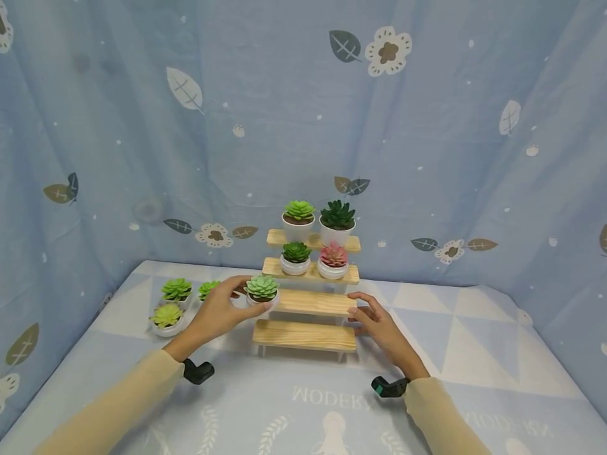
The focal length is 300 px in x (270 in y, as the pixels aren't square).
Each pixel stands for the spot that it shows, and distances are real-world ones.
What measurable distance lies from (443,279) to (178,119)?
0.810 meters

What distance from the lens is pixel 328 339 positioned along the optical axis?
1.902 ft

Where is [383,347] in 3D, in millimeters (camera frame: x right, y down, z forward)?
(145, 241, 540)

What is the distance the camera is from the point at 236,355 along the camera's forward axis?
0.600 metres

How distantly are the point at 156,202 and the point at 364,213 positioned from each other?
0.486 metres

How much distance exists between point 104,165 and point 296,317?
21.33 inches

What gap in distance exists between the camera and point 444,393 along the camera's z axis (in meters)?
0.467

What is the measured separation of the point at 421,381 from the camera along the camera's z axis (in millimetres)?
484

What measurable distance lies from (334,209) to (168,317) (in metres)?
0.409

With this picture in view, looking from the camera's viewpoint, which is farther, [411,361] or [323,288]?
[323,288]

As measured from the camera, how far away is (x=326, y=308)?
0.588 metres

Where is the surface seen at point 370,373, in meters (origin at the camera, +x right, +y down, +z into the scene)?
(0.133, 0.321, 0.592)

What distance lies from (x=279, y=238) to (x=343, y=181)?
0.195 meters

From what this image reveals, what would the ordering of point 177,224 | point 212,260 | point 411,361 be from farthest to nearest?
point 212,260 > point 177,224 > point 411,361

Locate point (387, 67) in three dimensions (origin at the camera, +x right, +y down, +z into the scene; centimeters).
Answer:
(14.7, -30.8, 52.3)

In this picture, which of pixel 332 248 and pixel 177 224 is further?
pixel 177 224

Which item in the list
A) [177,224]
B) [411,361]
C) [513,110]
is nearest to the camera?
[411,361]

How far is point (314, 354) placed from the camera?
0.611m

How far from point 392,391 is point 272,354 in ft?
0.772

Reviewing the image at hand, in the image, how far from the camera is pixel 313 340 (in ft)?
1.881

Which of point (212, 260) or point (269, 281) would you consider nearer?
point (269, 281)

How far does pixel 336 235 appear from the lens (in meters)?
0.613

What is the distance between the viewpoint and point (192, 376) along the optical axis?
46.0cm
